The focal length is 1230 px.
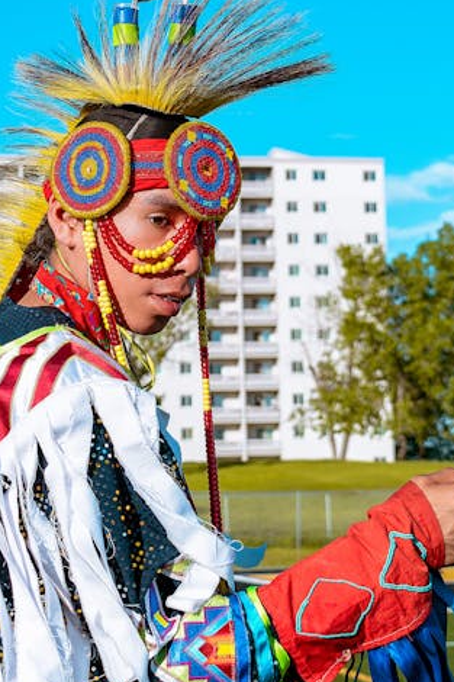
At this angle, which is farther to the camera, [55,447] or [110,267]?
[110,267]

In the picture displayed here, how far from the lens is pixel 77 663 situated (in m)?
1.91

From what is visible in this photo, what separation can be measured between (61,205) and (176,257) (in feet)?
0.84

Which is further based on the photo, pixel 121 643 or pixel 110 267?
pixel 110 267

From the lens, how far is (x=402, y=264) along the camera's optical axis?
52.0 meters

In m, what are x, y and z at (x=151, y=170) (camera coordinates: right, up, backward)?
(-0.15, 0.33, -2.36)

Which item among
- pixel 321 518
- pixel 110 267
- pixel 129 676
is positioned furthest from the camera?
pixel 321 518

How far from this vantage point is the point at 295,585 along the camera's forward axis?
6.27ft

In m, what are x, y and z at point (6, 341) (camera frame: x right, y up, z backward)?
(-0.38, 0.00, -2.12)

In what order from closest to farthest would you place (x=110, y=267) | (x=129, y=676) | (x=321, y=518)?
1. (x=129, y=676)
2. (x=110, y=267)
3. (x=321, y=518)

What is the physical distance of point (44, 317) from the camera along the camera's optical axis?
2156mm

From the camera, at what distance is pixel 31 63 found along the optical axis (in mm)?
2678

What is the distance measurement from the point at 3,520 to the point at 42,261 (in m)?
0.81

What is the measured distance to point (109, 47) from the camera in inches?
103

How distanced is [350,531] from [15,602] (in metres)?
0.54

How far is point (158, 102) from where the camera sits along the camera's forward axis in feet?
8.18

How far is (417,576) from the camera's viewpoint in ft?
6.33

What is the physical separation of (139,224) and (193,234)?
0.35 ft

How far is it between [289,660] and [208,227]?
93 cm

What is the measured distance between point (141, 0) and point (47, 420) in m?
1.23

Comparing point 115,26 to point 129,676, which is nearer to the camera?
point 129,676

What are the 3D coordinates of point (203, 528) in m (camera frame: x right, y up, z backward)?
(-0.04, -0.29, -1.92)

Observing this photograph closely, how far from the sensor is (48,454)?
6.19ft
